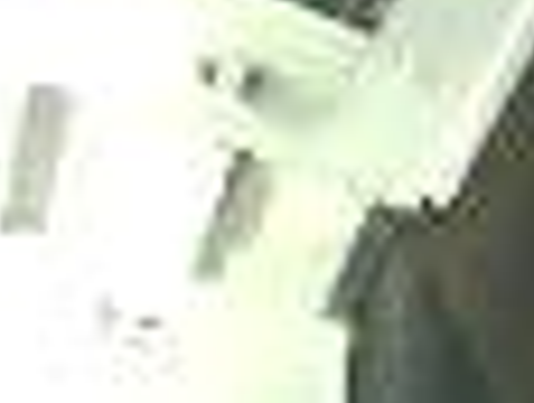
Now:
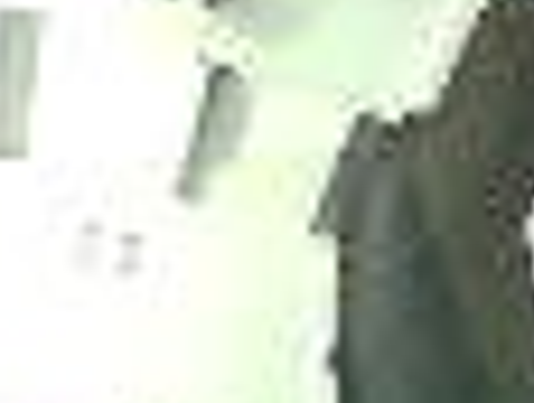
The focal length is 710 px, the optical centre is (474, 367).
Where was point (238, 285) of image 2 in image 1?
[253, 367]
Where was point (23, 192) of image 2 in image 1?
[38, 266]
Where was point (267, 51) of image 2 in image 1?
[287, 140]
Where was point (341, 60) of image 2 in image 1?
[362, 153]
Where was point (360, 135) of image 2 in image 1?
[376, 228]
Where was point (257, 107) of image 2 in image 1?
[275, 195]
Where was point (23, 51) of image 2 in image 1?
[48, 128]
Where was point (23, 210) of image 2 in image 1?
[37, 285]
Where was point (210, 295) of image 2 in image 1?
[225, 375]
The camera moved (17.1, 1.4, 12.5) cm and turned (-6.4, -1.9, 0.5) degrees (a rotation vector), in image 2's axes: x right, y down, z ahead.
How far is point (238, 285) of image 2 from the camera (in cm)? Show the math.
Same point in image 1: (253, 367)
Lens distortion: too large to triangulate
Depth by eye ~ 371.4 cm
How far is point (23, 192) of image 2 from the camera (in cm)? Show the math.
Same point in image 1: (38, 266)
Lens distortion: too large to triangulate
Depth by eye ~ 350.3 cm
